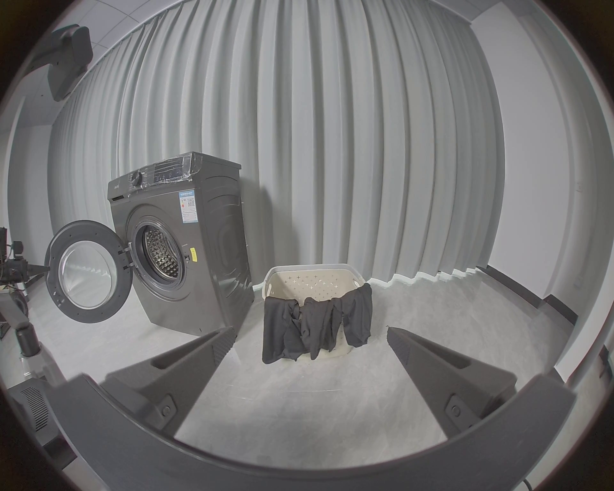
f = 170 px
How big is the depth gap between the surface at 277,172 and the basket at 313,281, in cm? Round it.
17
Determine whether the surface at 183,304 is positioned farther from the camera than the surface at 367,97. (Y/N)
N.
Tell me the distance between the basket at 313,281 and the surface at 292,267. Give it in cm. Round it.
13
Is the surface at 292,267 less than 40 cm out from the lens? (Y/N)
N.
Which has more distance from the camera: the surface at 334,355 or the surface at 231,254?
surface at 231,254
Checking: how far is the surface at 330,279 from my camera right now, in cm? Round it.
78
